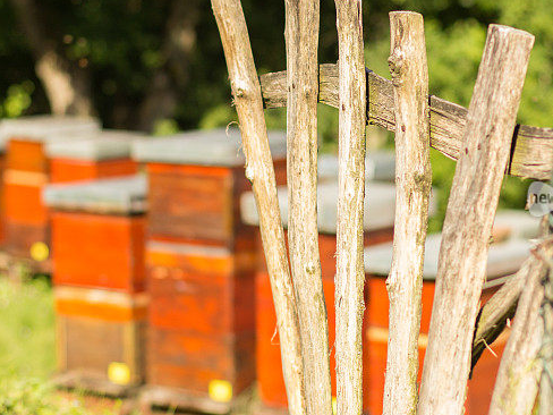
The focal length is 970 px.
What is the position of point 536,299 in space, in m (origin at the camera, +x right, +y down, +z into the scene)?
(0.51, 0.18, 1.90)

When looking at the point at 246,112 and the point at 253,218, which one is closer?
the point at 246,112

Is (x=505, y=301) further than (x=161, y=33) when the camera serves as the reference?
No

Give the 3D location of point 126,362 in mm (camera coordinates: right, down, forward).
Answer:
(-827, 854, 5435)

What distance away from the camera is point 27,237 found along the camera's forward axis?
7806 mm

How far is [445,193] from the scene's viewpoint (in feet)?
30.0

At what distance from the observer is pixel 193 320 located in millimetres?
5115

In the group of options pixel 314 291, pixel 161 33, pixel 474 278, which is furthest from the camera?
pixel 161 33

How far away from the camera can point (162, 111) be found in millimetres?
13066

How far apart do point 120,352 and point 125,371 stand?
0.36 feet

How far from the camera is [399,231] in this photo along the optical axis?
2338 millimetres

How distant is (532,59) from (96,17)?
563 centimetres

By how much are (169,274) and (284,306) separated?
2554 mm

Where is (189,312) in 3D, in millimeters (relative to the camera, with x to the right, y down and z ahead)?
(-452, 547, 5124)

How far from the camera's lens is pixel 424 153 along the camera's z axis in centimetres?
227

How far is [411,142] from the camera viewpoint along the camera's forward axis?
7.49 feet

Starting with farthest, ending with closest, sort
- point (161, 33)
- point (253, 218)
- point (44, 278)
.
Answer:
point (161, 33)
point (44, 278)
point (253, 218)

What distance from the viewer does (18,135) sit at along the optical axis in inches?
307

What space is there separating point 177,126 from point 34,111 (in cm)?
234

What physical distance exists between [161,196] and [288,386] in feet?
8.56

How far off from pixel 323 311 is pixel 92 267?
318 cm

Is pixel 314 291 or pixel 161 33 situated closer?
pixel 314 291

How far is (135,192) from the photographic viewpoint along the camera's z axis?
5448 millimetres
